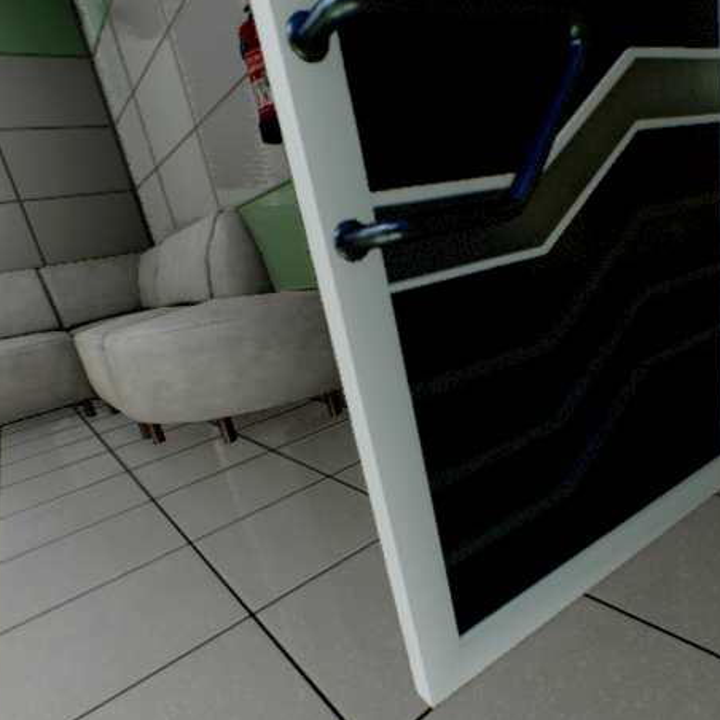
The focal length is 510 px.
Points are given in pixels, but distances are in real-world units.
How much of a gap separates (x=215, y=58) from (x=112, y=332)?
1.48 meters

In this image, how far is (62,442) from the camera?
129 inches

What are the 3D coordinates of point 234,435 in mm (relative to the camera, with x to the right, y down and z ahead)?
(-592, 380, 2505)

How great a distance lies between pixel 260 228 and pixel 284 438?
49.1 inches

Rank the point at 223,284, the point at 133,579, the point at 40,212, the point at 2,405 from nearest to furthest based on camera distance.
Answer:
the point at 133,579, the point at 223,284, the point at 2,405, the point at 40,212

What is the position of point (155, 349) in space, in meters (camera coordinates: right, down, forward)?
(-0.90, -0.03, 2.39)

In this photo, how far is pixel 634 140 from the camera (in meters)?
0.92

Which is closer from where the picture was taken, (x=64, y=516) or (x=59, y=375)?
(x=64, y=516)

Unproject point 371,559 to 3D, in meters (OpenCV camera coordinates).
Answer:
(0.03, 0.51, 1.25)

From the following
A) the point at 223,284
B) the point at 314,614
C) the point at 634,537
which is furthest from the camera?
the point at 223,284

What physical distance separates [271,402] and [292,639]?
1.43 meters

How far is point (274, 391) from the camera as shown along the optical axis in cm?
237

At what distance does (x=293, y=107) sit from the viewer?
609mm

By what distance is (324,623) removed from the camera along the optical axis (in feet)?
3.47

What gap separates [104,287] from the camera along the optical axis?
4.42 m

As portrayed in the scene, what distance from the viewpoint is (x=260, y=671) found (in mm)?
969

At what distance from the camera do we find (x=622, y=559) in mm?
986

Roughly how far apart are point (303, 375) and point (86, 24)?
379 cm

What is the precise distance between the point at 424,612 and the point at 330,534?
2.31 ft

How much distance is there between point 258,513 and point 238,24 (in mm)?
2187

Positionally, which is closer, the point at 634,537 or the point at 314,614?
the point at 634,537

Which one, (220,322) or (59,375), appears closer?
(220,322)

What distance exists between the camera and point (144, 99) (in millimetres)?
3874
